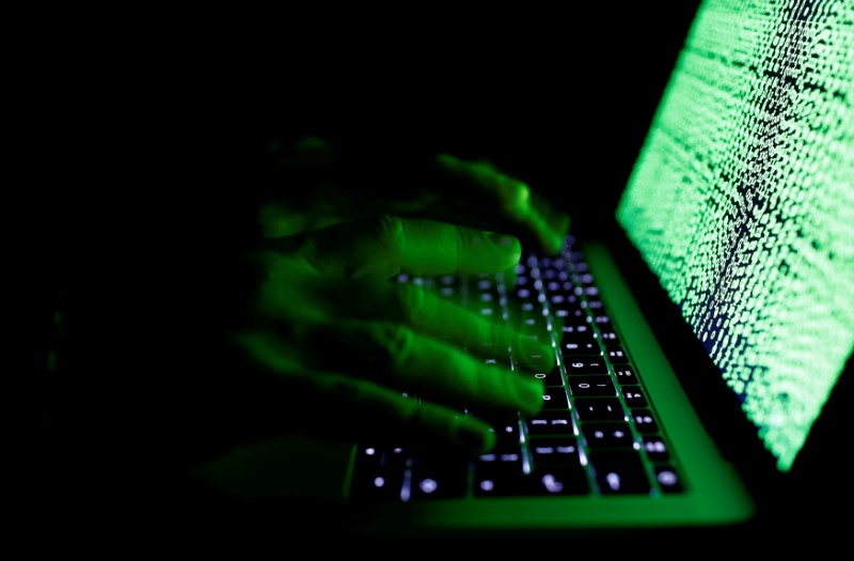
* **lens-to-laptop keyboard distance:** 21.7 cm
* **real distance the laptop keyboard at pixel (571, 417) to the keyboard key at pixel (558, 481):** 3.0 cm
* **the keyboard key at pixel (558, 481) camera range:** 19.2 cm
